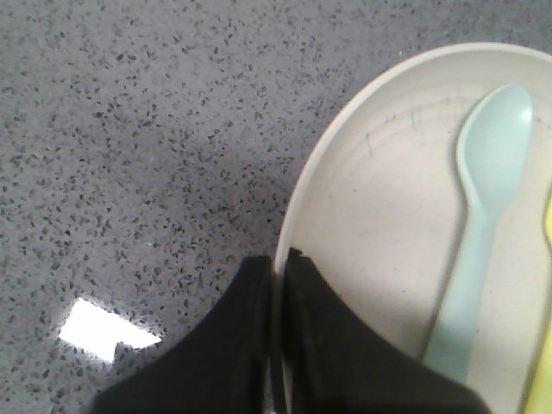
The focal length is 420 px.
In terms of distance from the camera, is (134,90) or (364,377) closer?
(364,377)

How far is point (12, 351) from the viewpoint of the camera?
0.162 metres

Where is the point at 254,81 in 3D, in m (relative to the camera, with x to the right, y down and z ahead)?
(-0.010, -0.049, 0.197)

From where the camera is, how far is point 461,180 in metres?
0.179

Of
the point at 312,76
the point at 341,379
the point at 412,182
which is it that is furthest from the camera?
the point at 312,76

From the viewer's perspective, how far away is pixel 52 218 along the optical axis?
0.174 meters

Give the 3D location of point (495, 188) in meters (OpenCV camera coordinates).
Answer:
(0.092, 0.000, 0.180)

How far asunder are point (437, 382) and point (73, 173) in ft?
0.537

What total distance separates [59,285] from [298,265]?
0.109 metres

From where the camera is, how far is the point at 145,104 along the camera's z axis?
18.9 cm

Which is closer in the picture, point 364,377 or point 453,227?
point 364,377

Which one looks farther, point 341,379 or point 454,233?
point 454,233

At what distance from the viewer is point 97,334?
16.6 cm

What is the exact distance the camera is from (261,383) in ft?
0.293

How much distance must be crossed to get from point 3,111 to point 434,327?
20.2 cm

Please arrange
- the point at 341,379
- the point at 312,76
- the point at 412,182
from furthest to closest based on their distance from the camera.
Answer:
the point at 312,76, the point at 412,182, the point at 341,379

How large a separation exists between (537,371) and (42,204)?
21.5 cm

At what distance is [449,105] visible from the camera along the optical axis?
0.568ft

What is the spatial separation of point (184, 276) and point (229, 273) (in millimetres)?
19

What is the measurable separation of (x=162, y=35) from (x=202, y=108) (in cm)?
4.0

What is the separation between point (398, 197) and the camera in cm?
17.0

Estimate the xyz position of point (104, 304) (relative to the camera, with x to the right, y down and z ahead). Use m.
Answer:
(-0.068, 0.046, 0.169)

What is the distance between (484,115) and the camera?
0.178m
